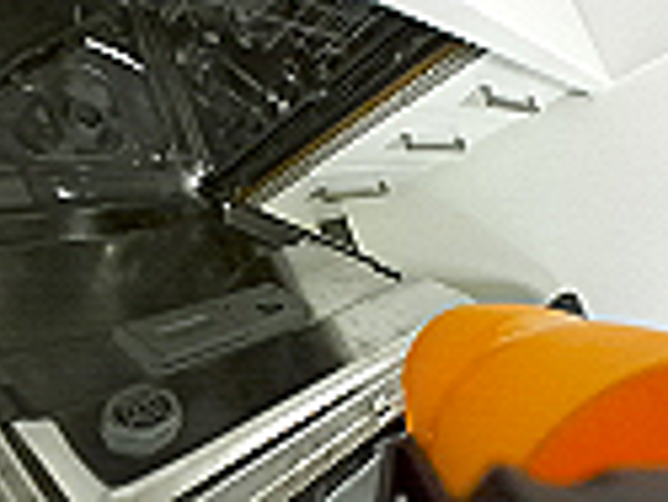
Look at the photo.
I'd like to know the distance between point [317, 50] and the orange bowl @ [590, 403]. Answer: 796 millimetres.
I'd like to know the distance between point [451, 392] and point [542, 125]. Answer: 1110 millimetres.
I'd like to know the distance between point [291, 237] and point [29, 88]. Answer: 564 millimetres.
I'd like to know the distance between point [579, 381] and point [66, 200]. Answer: 953 millimetres.
